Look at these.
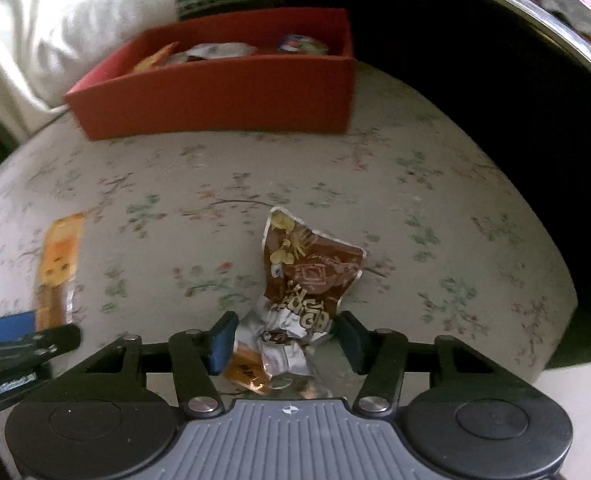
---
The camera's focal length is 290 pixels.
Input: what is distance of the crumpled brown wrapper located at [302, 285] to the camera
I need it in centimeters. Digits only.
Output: 13.4
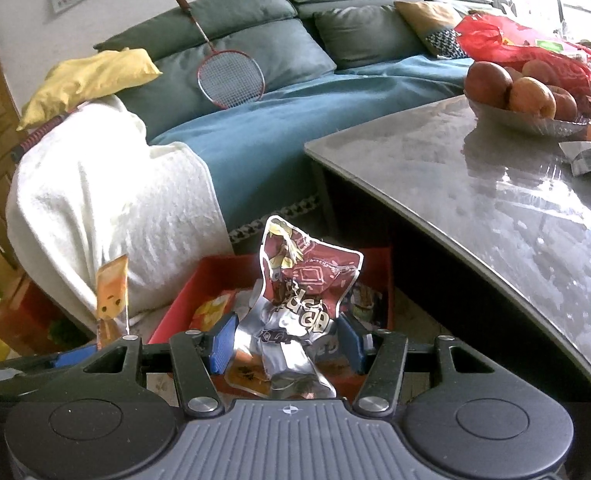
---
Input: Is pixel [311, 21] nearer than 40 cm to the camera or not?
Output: no
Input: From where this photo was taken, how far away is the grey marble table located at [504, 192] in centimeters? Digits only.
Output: 22.9
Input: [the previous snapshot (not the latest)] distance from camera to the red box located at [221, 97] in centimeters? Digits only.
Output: 20.0
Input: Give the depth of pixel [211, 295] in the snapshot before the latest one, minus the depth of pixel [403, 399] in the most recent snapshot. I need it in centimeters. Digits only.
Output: -7.8
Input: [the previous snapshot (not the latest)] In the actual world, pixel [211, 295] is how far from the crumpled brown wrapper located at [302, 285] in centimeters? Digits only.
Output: 6.4
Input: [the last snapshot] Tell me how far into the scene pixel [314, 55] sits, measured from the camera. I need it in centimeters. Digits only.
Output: 89.2
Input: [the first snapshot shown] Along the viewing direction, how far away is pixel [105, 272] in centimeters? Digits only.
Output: 17.4
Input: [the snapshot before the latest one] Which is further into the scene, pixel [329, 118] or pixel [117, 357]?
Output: pixel [329, 118]
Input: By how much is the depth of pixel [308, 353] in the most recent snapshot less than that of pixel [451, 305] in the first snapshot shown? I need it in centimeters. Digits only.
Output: 3.4
